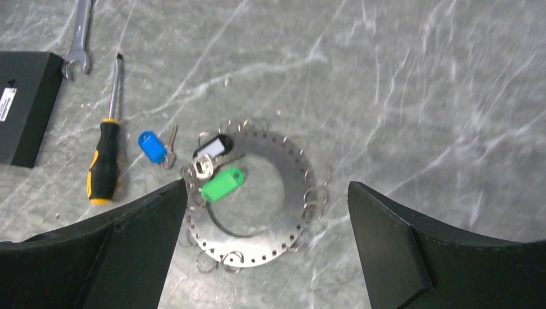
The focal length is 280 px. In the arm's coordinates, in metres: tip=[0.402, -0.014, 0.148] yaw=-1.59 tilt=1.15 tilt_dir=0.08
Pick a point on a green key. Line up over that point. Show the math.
Green key: pixel (221, 184)
Going straight down, the gripper lands at: (303, 207)
Error right in the image ≈ -0.084 m
Error up in the image ≈ 0.023 m
Image right, in the arm's axes = (cos(yaw), sin(yaw)) = (cos(-1.59), sin(-1.59)) = (-0.019, -1.000)
Image up, in the arm's axes = (-sin(yaw), cos(yaw)) = (1.000, -0.019)
Move = error right × image right + error up × image up = -0.084 × (-0.019, -1.000) + 0.023 × (1.000, -0.019) = (0.025, 0.084) m
New position = tip + move = (0.402, -0.014) + (0.025, 0.084) = (0.427, 0.070) m
Length of the move = √(0.025² + 0.084²) = 0.088 m
Lined up before moving (within 0.02 m)? 0.088 ≥ 0.02, so no
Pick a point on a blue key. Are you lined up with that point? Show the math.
Blue key: pixel (152, 147)
Going straight down, the gripper lands at: (303, 207)
Error right in the image ≈ -0.175 m
Error up in the image ≈ 0.072 m
Image right, in the arm's axes = (cos(yaw), sin(yaw)) = (cos(-1.59), sin(-1.59)) = (-0.019, -1.000)
Image up, in the arm's axes = (-sin(yaw), cos(yaw)) = (1.000, -0.019)
Move = error right × image right + error up × image up = -0.175 × (-0.019, -1.000) + 0.072 × (1.000, -0.019) = (0.075, 0.174) m
New position = tip + move = (0.402, -0.014) + (0.075, 0.174) = (0.477, 0.160) m
Length of the move = √(0.075² + 0.174²) = 0.189 m
Lined up (within 0.02 m)? 0.189 ≥ 0.02, so no
